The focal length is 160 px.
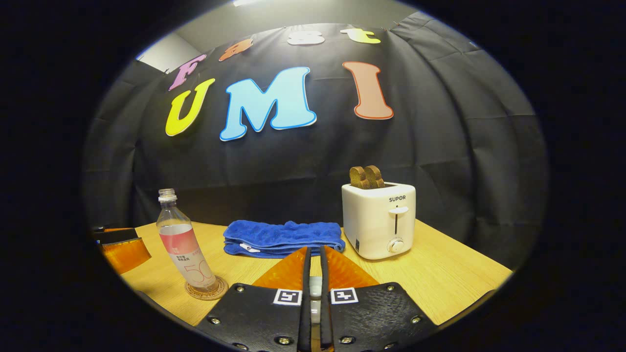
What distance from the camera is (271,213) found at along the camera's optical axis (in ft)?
1.592

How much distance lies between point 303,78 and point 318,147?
0.313 metres

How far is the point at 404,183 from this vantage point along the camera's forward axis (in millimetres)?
476

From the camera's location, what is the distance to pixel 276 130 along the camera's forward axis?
462 mm

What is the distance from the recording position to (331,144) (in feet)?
1.542

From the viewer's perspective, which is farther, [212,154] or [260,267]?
[212,154]

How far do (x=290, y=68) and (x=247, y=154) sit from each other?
42.7cm

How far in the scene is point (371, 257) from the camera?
25.7 cm

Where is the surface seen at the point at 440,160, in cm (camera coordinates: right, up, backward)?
(43.9, 8.0, -40.2)

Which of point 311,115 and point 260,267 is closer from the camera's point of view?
point 260,267

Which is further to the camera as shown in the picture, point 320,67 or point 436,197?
point 320,67

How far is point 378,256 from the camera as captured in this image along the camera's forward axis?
0.252m

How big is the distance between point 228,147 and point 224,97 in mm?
254

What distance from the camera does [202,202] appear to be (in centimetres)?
49.7

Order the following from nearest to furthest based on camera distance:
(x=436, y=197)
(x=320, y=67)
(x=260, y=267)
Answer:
(x=260, y=267) < (x=436, y=197) < (x=320, y=67)

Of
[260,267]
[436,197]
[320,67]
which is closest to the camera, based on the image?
[260,267]

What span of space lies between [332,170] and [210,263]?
445mm

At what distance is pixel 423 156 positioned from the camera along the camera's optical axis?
17.77 inches

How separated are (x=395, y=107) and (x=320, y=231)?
556 mm

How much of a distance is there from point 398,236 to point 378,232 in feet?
0.153

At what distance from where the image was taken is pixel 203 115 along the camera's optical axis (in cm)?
46.5

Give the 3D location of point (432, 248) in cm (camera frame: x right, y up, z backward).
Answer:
(26.3, -17.1, -23.8)

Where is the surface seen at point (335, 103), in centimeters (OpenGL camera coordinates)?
(7.5, 29.4, -46.4)
